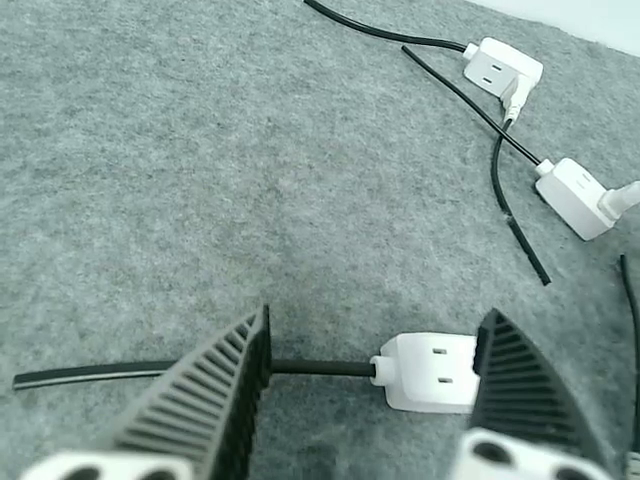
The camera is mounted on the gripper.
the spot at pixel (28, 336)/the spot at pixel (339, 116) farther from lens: spot at pixel (339, 116)
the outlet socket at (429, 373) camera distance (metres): 0.180
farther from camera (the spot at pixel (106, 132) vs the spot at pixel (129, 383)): spot at pixel (106, 132)
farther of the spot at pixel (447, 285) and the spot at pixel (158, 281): spot at pixel (447, 285)
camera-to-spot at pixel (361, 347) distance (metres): 0.198
